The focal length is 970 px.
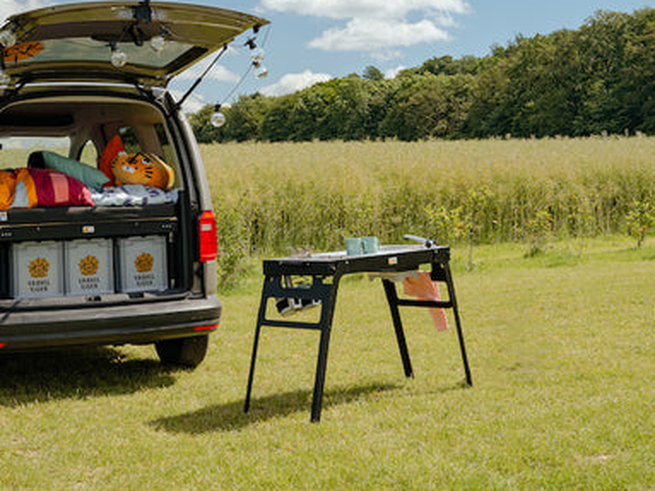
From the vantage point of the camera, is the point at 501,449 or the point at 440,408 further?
the point at 440,408

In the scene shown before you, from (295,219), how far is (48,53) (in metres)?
9.51

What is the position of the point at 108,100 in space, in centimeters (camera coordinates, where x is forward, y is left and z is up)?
(725, 166, 110)

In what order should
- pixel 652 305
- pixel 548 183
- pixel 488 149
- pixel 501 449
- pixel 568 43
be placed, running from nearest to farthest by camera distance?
pixel 501 449 < pixel 652 305 < pixel 548 183 < pixel 488 149 < pixel 568 43

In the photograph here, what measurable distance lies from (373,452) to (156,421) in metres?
1.60

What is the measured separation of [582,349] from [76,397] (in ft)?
13.0

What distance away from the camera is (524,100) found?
7356 centimetres

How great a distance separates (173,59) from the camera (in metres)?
7.28

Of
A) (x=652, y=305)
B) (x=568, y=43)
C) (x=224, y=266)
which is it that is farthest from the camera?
(x=568, y=43)

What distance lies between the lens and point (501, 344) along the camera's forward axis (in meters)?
8.35

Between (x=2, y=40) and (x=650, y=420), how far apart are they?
4510mm

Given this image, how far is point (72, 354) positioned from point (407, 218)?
29.9 ft

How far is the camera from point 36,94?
6.90m

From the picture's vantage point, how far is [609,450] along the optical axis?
5.08 meters

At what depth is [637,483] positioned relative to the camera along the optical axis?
4516 millimetres

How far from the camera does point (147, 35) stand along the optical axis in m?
6.72

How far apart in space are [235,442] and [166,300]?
5.80ft

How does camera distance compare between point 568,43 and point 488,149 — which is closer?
point 488,149

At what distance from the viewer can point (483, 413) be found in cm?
592

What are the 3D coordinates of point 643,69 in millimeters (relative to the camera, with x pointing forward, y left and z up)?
(62462, -20560, 11452)

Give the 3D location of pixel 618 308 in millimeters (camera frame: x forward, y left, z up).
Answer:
(9871, -2936, -633)

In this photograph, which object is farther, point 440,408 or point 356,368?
point 356,368

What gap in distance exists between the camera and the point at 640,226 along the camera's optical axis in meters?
16.3
